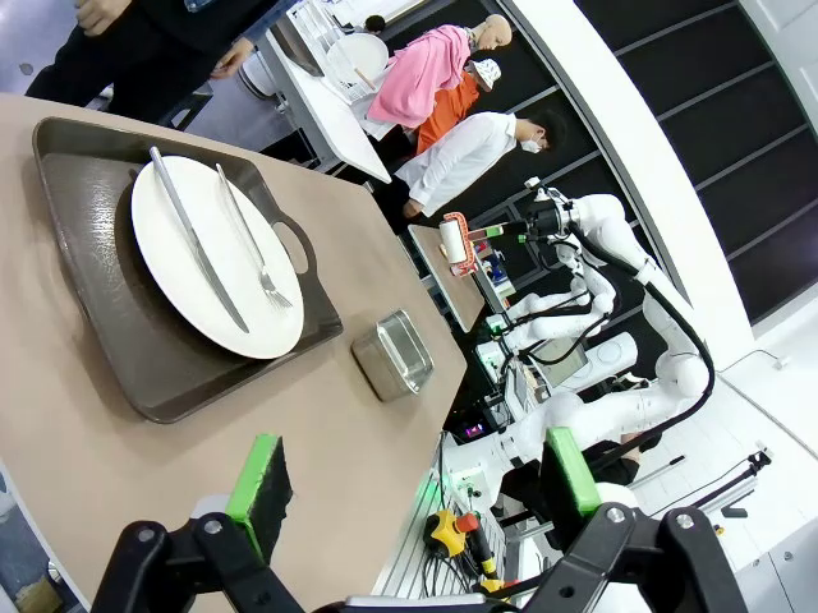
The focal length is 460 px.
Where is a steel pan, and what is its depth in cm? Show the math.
Position in the image: (393, 354)
Opposite edges: (374, 322), (412, 393)
Size in the image = √((412 − 374)² + (393 − 322)²) = 81 px
Real size ≈ 11.8 cm
Distance from the camera = focal length × real size / size in the image = 460 × 11.8 / 81 = 67.0 cm
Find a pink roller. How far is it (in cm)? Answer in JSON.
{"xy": [455, 245], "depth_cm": 111.0}
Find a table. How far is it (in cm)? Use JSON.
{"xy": [76, 447], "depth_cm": 24.0}
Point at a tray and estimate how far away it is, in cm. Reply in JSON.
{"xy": [97, 263], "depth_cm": 32.4}
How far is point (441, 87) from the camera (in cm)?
213.3
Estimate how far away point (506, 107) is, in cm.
480.1
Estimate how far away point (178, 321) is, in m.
0.388
